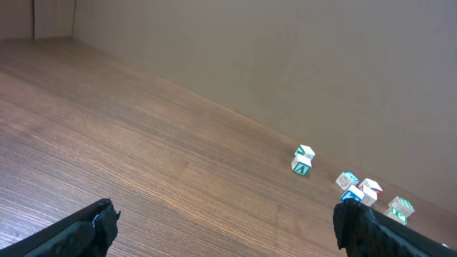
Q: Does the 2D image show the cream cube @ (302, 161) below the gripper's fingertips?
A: No.
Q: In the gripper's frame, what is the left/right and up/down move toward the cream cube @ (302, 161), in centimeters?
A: In the gripper's own frame, pointing the fingers straight at the cream cube @ (302, 161) calls for a shift of 15.4 centimetres right and 20.3 centimetres down.
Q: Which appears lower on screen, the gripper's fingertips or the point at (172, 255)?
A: In the frame, the point at (172, 255) appears lower than the gripper's fingertips.
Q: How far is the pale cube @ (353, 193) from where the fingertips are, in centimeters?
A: The gap between the jaw tips and the pale cube @ (353, 193) is about 44.9 centimetres.
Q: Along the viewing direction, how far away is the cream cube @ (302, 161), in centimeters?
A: From the viewpoint of this photo, the cream cube @ (302, 161) is 48.5 centimetres away.
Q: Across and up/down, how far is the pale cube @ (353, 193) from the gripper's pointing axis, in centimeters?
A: In the gripper's own frame, pointing the fingers straight at the pale cube @ (353, 193) calls for a shift of 24.7 centimetres right and 24.4 centimetres down.
